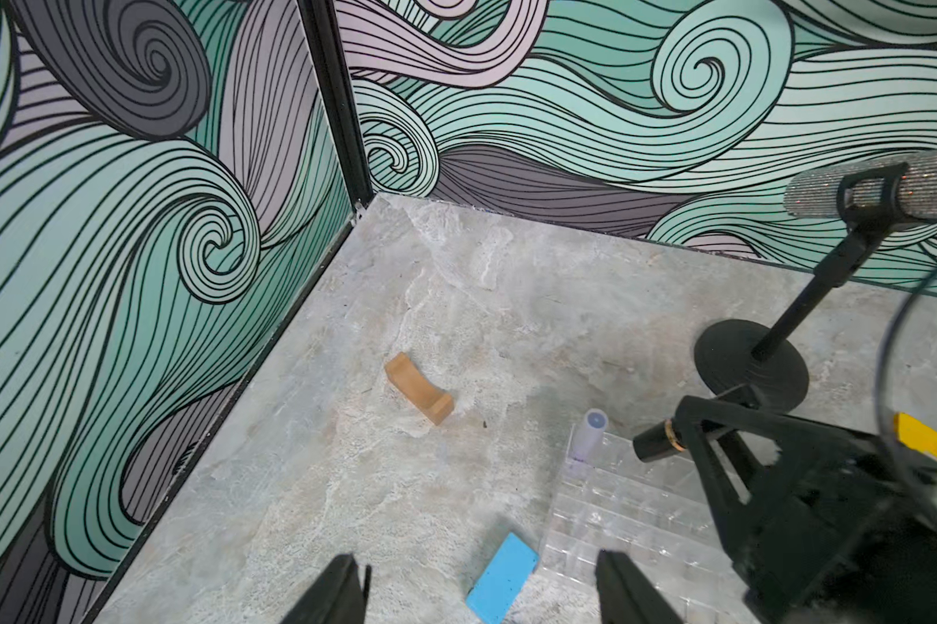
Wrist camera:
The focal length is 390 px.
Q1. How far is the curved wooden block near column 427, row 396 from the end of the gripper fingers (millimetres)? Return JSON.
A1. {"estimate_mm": 301}

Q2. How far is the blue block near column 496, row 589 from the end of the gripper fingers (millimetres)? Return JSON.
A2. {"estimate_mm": 218}

